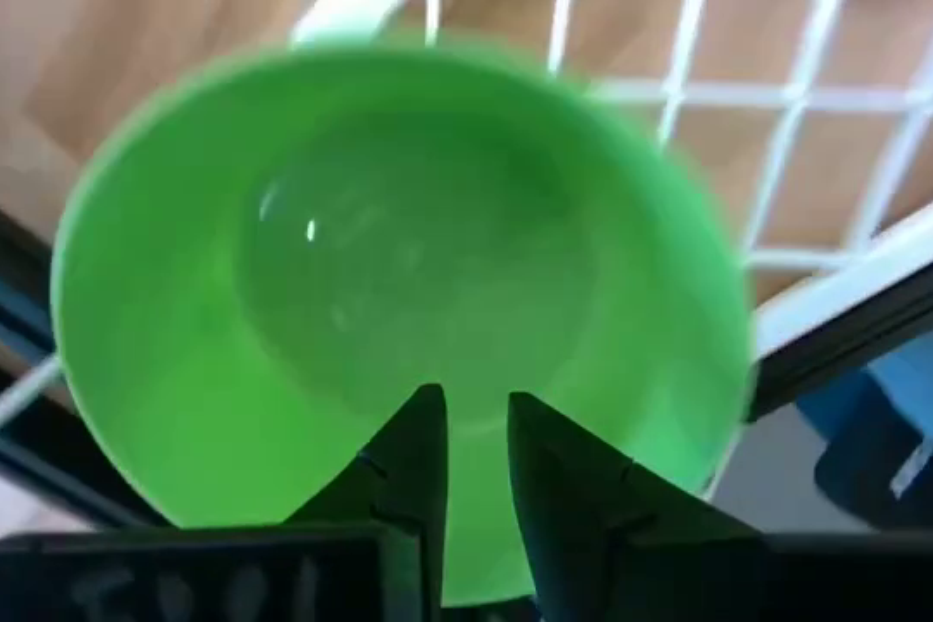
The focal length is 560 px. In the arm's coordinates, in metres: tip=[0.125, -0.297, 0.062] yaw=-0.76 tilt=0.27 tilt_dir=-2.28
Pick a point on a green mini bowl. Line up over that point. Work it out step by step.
Green mini bowl: pixel (389, 311)
Spot straight below the gripper: (468, 301)
Error right in the picture ≈ -0.021 m
Error up in the picture ≈ -0.004 m
Picture right, in the arm's axes = (cos(yaw), sin(yaw)) = (cos(-0.76), sin(-0.76)) = (0.725, -0.689)
Picture up, in the arm's axes = (-sin(yaw), cos(yaw)) = (0.689, 0.725)
Move = error right × picture right + error up × picture up = -0.021 × (0.725, -0.689) + (-0.004) × (0.689, 0.725) = (-0.018, 0.012) m
Goal = tip + move = (0.125, -0.297) + (-0.018, 0.012) = (0.107, -0.285) m
Length of the move = √((-0.018)² + 0.012²) = 0.022 m
Lined up before moving (within 0.02 m)? 0.022 ≥ 0.02, so no
